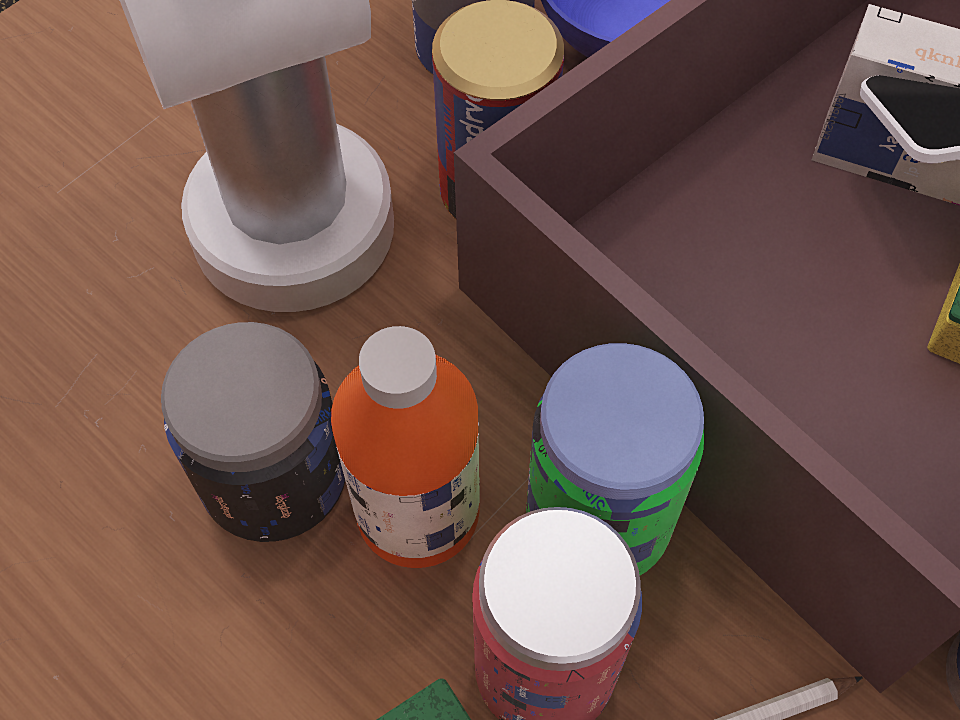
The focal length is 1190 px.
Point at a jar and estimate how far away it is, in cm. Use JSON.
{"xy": [618, 443], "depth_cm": 48.4}
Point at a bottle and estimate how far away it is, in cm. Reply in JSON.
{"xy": [409, 449], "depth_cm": 48.1}
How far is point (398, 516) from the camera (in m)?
0.525
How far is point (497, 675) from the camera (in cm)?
47.7
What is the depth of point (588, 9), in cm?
75.8
